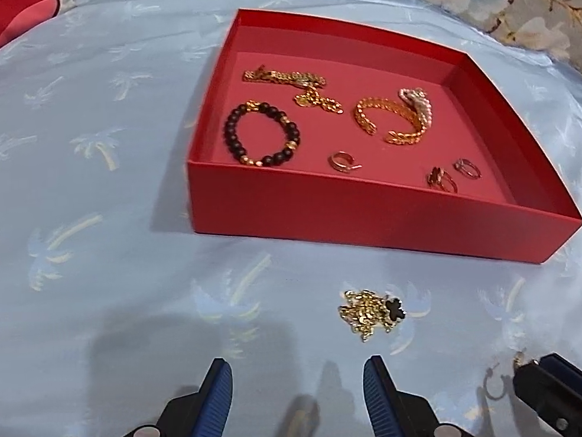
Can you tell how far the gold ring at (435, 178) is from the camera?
24.2 centimeters
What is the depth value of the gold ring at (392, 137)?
26.1 centimeters
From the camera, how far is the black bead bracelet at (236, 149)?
22.2 centimeters
